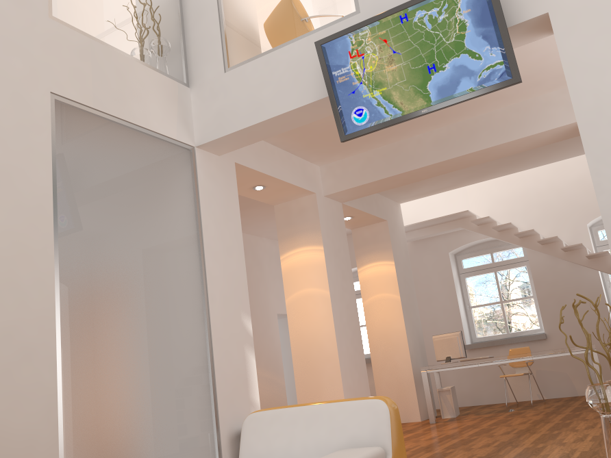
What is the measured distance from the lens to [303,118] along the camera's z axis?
5311 millimetres

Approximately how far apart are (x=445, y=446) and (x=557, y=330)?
15.4 feet

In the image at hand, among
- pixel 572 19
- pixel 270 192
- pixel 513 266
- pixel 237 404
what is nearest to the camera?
pixel 572 19

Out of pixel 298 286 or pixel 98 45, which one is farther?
pixel 298 286

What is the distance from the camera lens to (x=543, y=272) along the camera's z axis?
32.7 ft

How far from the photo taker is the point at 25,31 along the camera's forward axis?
4.23 m

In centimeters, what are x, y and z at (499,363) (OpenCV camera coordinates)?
(256, 178, 807)

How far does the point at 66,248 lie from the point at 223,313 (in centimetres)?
168

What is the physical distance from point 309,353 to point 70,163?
154 inches

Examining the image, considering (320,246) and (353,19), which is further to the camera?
(320,246)

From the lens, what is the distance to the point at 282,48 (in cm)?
525

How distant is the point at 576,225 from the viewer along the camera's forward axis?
32.1 ft

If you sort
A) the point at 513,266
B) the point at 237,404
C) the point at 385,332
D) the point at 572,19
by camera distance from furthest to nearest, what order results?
the point at 513,266, the point at 385,332, the point at 237,404, the point at 572,19

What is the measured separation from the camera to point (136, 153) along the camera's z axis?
495cm

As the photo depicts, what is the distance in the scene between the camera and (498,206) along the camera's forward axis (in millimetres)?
10485

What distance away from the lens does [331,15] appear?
5.07m

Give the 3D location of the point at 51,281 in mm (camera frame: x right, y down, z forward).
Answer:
(-1652, 339, 3961)

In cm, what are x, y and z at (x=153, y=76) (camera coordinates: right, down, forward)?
(-134, -135, 533)

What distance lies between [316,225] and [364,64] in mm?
3120

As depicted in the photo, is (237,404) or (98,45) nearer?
(98,45)

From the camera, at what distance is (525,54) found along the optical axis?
5.53m

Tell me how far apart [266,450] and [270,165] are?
3.88m

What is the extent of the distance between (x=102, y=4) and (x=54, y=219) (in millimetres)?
2012
